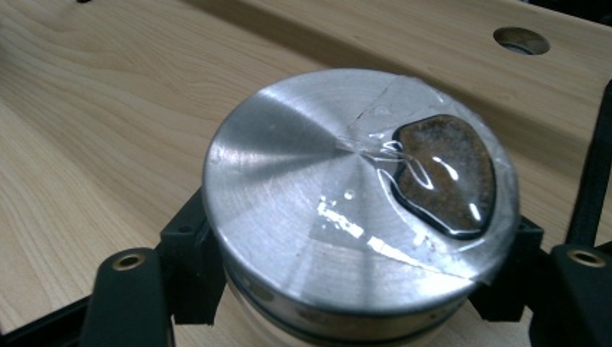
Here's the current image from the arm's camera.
[request] What depth does the camera see the metal-lidded jar at x=358, y=195 at?
[reply] 6.8 centimeters
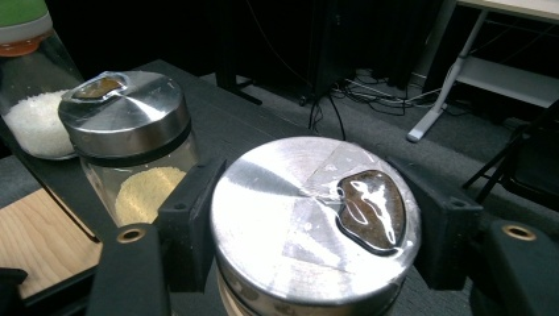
[request] What depth does the camera see the white-lidded jar at x=33, y=99 at?
[reply] 20.3 centimeters
